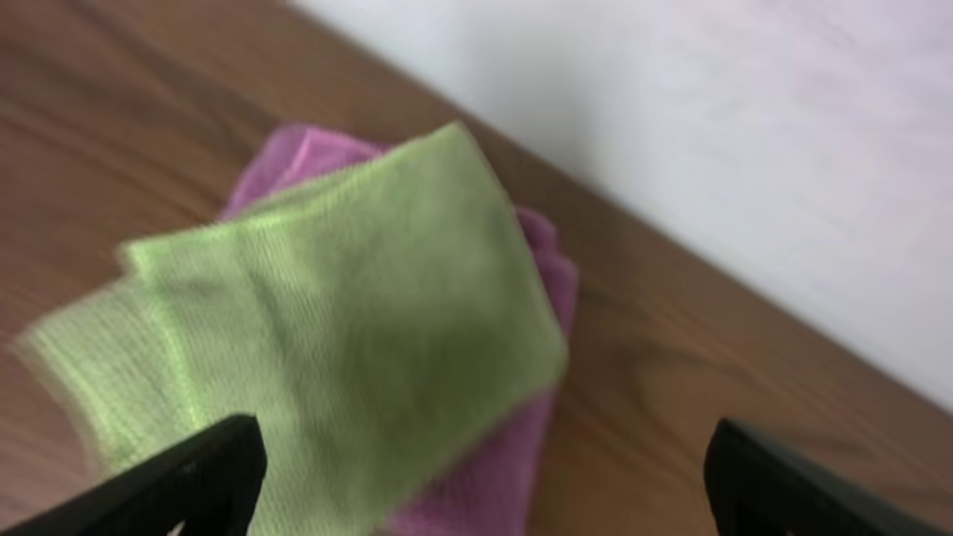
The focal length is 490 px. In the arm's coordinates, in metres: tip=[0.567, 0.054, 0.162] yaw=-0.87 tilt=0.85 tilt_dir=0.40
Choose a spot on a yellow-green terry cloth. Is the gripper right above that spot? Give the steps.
Yellow-green terry cloth: at (338, 314)
Going straight down, the gripper lands at: (403, 440)
Error right in the image ≈ -0.025 m
Error up in the image ≈ 0.041 m
Image right, in the arm's axes = (cos(yaw), sin(yaw)) = (cos(-0.87), sin(-0.87)) = (0.645, -0.764)
Image up, in the arm's axes = (-sin(yaw), cos(yaw)) = (0.764, 0.645)
Move = error right · image right + error up · image up = -0.025 · (0.645, -0.764) + 0.041 · (0.764, 0.645) = (0.015, 0.046) m
Target = tip + move = (0.567, 0.054) + (0.015, 0.046) = (0.582, 0.100) m
Length of the move = √(0.015² + 0.046²) = 0.048 m
Lined up (within 0.02 m)? 0.048 ≥ 0.02, so no
